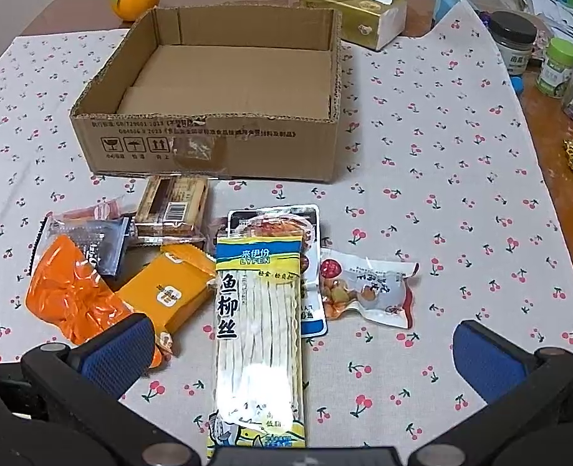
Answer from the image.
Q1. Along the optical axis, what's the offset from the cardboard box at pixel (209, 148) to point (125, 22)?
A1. Roughly 25.4cm.

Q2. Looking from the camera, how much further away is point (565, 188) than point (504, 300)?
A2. Approximately 8.5cm.

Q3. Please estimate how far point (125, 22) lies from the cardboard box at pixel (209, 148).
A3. Around 41.5cm.

